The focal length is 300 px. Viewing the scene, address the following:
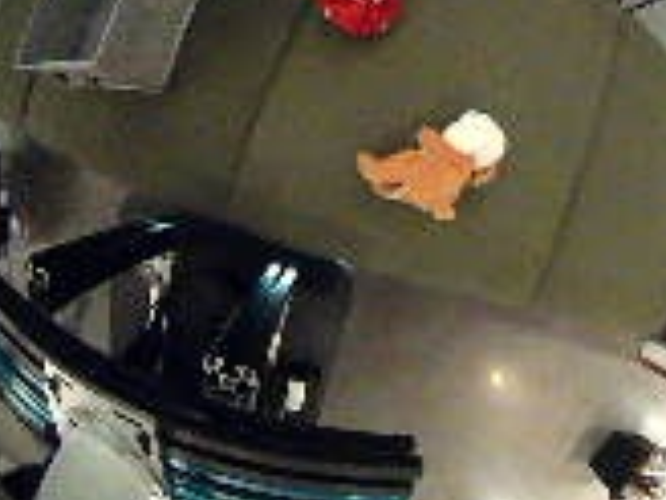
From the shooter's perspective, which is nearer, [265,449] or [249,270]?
[265,449]

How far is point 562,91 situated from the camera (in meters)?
0.40

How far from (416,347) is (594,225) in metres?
0.73

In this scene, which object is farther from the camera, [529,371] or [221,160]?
[529,371]

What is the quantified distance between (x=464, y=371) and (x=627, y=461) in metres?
1.28

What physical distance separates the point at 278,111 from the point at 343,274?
0.32m

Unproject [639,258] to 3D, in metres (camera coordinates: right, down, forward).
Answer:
(0.683, 0.035, 0.456)

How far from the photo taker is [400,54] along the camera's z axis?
0.41m

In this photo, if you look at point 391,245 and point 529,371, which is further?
point 529,371

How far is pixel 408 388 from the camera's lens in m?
1.05

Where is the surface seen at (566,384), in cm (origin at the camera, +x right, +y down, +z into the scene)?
(99.0, 65.7, 104.2)

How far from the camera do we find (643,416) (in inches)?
43.15

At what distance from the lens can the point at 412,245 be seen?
479mm

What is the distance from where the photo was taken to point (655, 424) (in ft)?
3.66

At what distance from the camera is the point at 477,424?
1082 mm

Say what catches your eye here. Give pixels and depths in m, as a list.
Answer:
- worktop (586,119): 0.404 m

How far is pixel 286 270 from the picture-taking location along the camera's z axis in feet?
1.83

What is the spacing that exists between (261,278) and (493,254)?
384 mm
